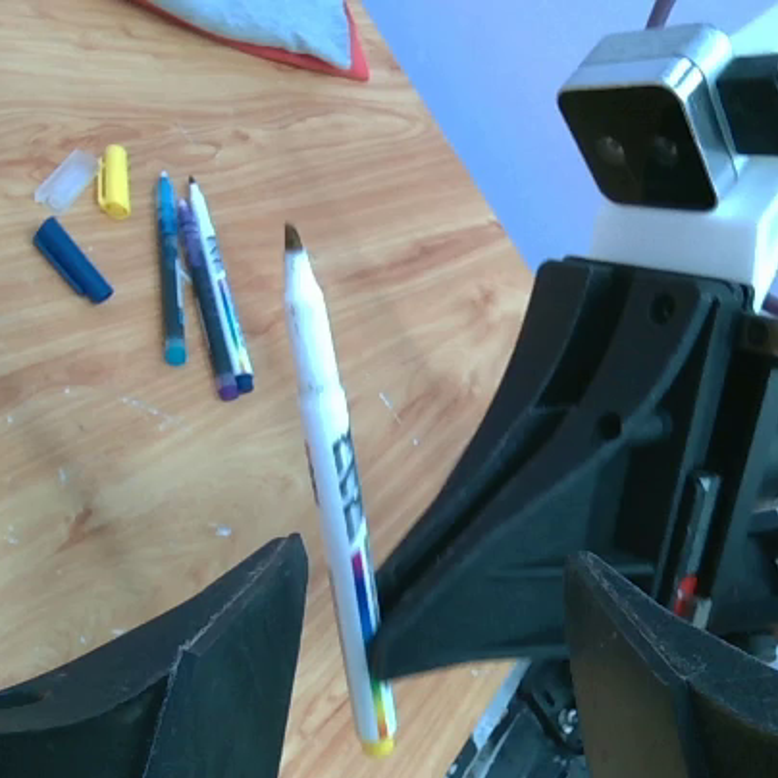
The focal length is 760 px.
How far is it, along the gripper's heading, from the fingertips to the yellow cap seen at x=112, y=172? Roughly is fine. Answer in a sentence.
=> Moving straight along its axis, the tool tip reaches the level of the yellow cap seen at x=112, y=172 after 0.27m.
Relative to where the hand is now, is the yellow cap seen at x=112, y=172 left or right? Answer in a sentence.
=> For alignment with the yellow cap seen at x=112, y=172, the direction of travel is left.
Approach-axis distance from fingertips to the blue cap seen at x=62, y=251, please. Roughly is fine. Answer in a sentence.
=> The along-axis distance from the fingertips to the blue cap seen at x=62, y=251 works out to 0.21m.
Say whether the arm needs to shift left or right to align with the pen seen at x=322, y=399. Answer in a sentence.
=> Relative to the end effector, the pen seen at x=322, y=399 falls on the left.
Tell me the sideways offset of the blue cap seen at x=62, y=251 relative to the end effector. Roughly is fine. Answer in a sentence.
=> The off-center distance of the blue cap seen at x=62, y=251 from the gripper centerline is 0.17m to the left.
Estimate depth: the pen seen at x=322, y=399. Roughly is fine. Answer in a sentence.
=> The distance between the lens and the pen seen at x=322, y=399 is 0.15m.
